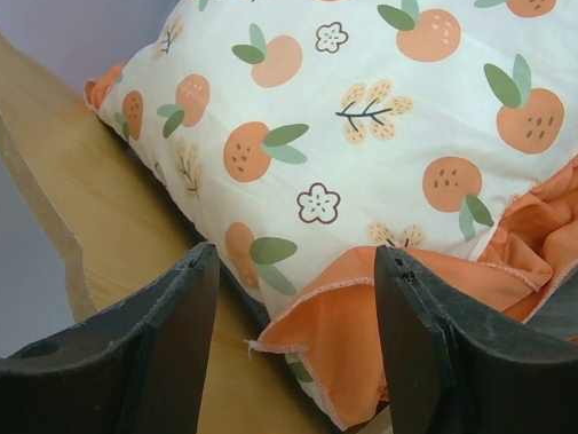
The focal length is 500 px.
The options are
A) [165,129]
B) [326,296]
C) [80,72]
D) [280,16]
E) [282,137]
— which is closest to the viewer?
[326,296]

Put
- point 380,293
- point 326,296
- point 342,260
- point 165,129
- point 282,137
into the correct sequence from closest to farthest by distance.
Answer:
1. point 380,293
2. point 342,260
3. point 326,296
4. point 282,137
5. point 165,129

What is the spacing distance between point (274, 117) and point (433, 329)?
223mm

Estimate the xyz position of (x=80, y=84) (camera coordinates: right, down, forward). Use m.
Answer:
(-0.206, -0.132, 0.494)

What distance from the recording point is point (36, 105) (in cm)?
29.9

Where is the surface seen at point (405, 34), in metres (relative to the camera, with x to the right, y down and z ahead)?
(0.068, -0.105, 0.278)

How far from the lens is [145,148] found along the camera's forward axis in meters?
0.369

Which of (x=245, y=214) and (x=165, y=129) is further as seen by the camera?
(x=165, y=129)

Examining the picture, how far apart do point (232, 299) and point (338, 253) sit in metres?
0.094

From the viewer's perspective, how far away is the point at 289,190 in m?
0.273

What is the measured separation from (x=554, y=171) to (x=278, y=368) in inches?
7.67

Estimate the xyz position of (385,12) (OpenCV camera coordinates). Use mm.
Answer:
(57, -122, 287)

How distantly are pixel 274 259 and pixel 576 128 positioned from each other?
18.4 cm

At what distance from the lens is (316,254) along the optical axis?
263 millimetres

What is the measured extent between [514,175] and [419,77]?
76mm

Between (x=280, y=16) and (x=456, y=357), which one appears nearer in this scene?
(x=456, y=357)

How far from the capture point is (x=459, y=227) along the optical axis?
26.2 centimetres

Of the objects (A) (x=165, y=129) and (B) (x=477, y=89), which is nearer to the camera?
(B) (x=477, y=89)

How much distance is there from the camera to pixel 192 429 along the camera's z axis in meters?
0.112

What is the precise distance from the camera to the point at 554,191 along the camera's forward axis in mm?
273

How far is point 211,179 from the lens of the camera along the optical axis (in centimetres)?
30.6

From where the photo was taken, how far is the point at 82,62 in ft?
1.642

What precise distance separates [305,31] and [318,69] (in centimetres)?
3.0
